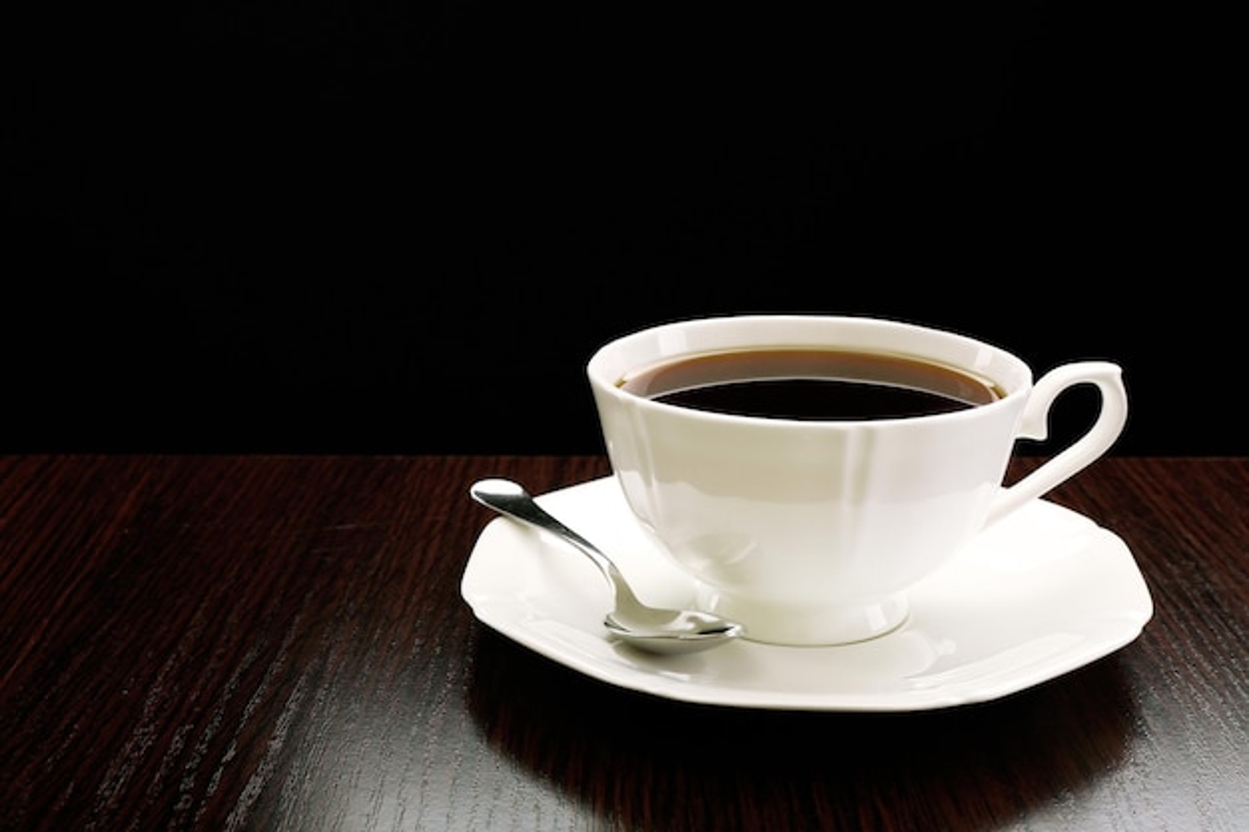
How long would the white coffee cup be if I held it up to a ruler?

Probably 106 millimetres.

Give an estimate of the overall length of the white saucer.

Roughly 153 millimetres at its longest.

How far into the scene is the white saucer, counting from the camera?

That's 461 millimetres.

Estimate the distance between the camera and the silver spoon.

479 millimetres from the camera.

